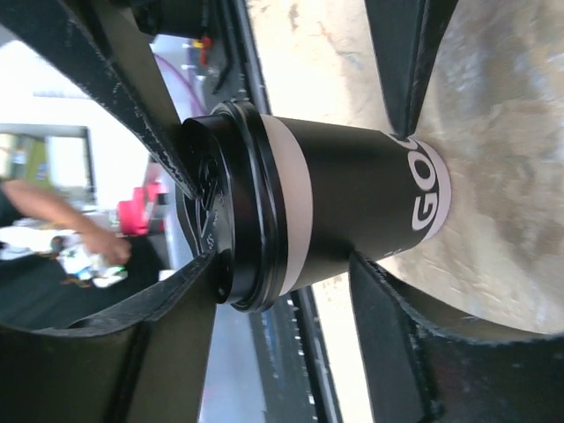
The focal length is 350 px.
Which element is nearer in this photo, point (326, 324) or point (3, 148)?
point (326, 324)

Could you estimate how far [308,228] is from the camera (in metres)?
0.126

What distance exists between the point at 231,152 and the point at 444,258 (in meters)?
0.130

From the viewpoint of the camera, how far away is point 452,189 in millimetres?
176

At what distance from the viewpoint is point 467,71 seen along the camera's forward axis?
16.2cm

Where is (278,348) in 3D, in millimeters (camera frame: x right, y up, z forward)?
(-11, -139, 365)

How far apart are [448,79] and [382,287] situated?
12.5 centimetres

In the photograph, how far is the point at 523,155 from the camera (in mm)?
145

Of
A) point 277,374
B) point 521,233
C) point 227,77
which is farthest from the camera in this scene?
point 227,77

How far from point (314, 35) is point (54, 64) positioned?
0.711 feet

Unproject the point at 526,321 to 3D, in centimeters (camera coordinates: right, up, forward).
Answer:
(10.4, -4.6, 15.0)

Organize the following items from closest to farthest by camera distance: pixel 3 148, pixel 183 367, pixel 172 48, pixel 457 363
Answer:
pixel 457 363
pixel 183 367
pixel 172 48
pixel 3 148

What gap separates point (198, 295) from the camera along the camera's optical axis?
4.22 inches

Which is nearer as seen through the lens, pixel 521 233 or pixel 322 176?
pixel 322 176

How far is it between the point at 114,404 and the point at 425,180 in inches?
5.83

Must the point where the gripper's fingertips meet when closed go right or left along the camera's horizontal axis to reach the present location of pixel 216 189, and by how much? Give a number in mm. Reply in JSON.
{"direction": "left", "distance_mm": 25}

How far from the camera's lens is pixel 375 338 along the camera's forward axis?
10.3 cm

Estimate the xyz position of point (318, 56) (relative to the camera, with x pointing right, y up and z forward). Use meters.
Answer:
(0.023, 0.122, 0.263)

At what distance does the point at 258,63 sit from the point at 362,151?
25.4 centimetres

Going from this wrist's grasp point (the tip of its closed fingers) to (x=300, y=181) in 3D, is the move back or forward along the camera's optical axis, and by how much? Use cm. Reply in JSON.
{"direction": "back", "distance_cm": 2.6}

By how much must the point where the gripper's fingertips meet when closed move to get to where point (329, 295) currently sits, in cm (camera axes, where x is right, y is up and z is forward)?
(3.4, -4.7, 13.5)

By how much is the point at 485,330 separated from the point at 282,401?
13.98 inches

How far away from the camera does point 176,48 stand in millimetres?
567

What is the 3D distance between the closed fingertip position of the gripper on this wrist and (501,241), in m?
0.099

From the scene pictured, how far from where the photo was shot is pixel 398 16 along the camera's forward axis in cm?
11.5

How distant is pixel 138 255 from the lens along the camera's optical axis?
3.290ft

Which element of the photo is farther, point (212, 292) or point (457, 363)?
point (212, 292)
